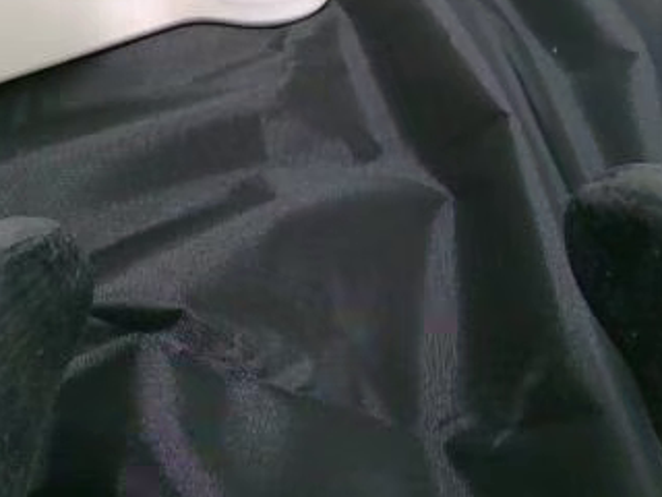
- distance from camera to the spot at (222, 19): 244 millimetres.
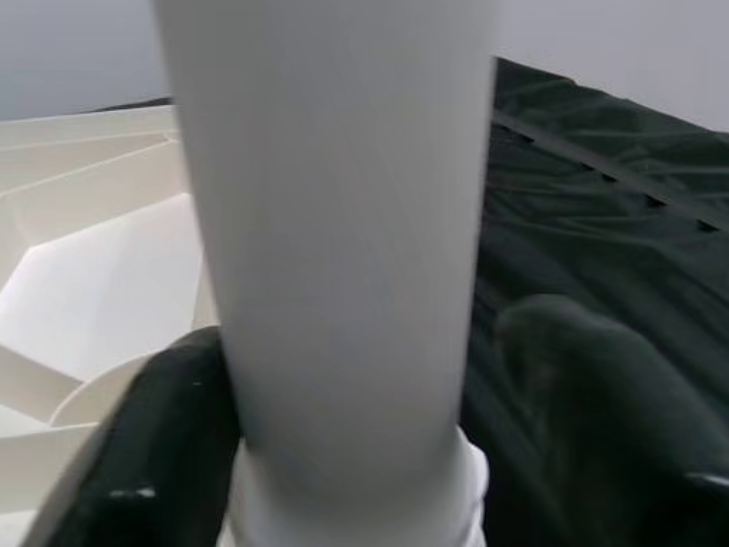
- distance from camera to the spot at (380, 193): 61 millimetres.
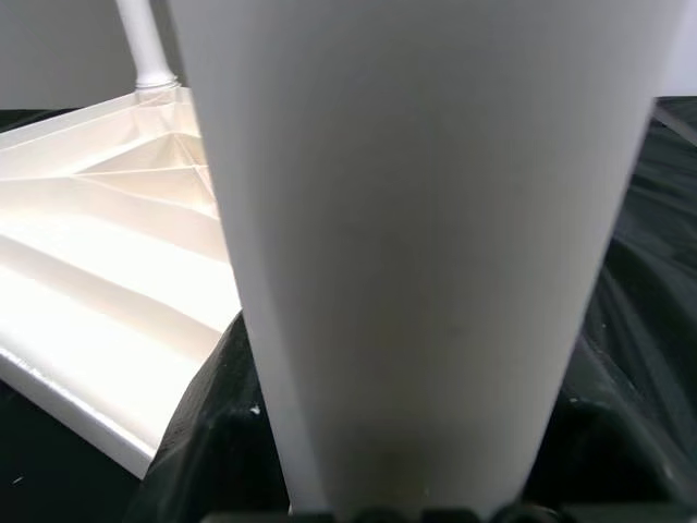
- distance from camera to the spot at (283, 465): 61 millimetres.
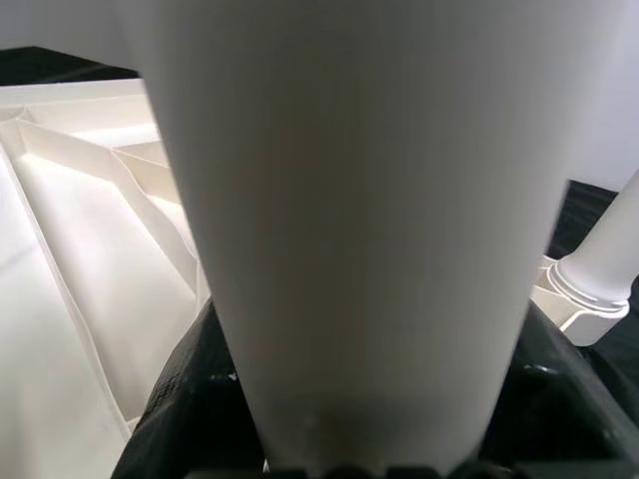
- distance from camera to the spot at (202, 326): 69 millimetres.
